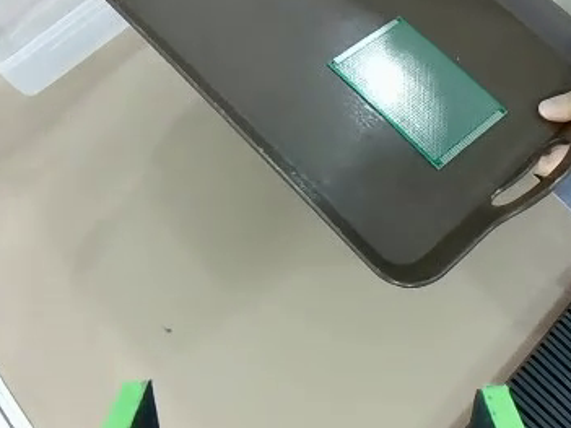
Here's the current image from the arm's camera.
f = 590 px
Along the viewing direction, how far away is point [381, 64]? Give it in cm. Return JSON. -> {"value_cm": 47.0}
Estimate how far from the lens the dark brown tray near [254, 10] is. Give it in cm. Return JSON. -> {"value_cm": 49.7}
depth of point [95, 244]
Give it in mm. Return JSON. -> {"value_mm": 636}
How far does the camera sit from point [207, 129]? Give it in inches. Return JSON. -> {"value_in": 26.7}
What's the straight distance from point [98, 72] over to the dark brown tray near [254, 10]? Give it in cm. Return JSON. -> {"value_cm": 31.3}
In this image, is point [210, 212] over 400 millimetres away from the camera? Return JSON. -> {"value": true}
